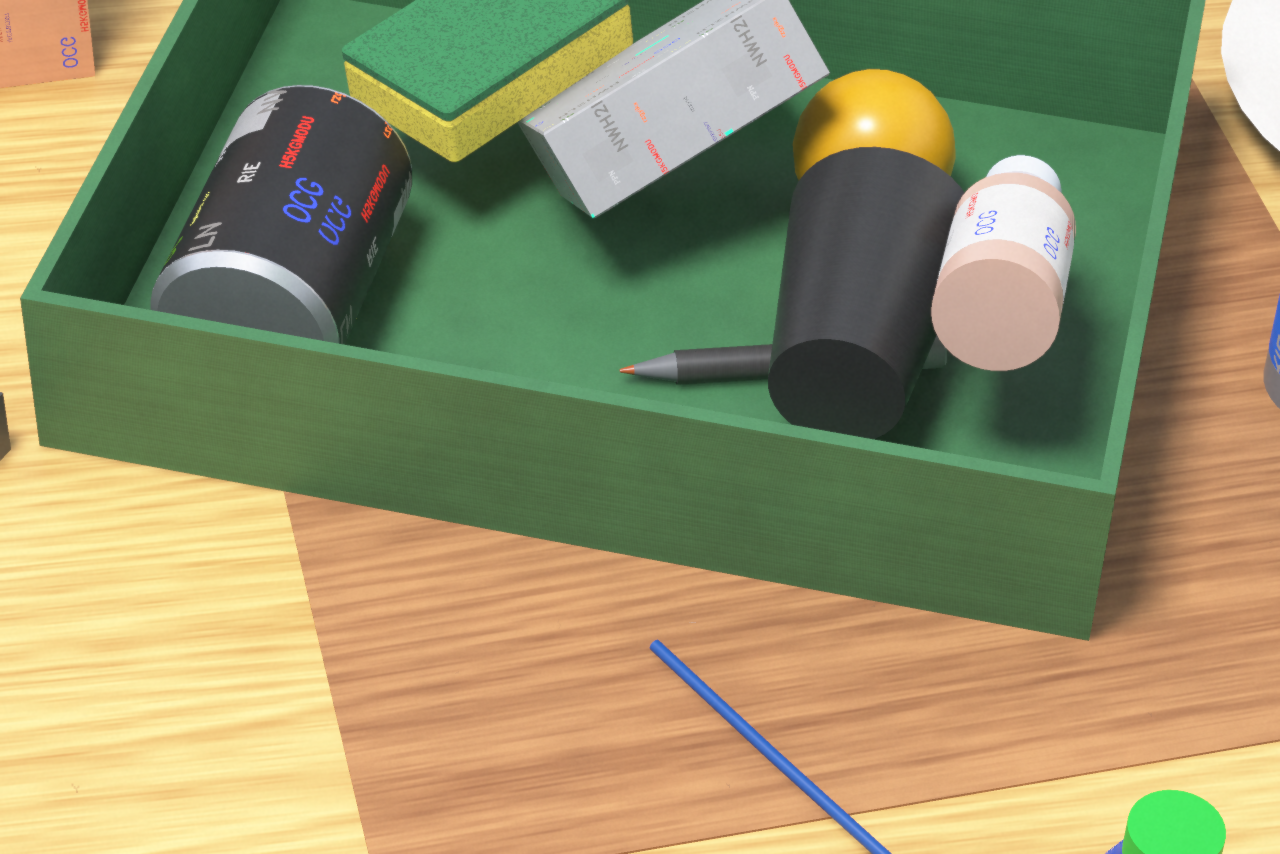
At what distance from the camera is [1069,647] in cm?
122.8

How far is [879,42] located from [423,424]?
317 millimetres

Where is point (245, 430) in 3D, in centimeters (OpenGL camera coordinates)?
(-14.6, -0.1, -125.6)

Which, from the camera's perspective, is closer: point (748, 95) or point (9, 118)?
point (748, 95)

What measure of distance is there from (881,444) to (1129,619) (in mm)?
122

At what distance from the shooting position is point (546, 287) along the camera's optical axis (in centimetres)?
135.6

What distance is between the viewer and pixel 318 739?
1.19 meters

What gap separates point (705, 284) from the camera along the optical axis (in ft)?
4.46

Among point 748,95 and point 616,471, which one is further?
point 748,95

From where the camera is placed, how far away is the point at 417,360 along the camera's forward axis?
121.8 cm

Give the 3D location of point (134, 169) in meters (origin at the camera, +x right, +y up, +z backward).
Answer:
(-0.197, 0.100, -1.324)

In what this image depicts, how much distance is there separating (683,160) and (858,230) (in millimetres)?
81

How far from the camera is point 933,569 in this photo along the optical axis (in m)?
1.22

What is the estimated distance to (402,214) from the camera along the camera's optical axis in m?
1.39

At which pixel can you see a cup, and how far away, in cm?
(859, 289), 125.8 cm

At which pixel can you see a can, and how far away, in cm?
(291, 218), 127.2 cm

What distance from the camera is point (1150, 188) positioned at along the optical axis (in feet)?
4.63

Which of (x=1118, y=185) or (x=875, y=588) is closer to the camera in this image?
(x=875, y=588)

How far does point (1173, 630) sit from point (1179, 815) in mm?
205
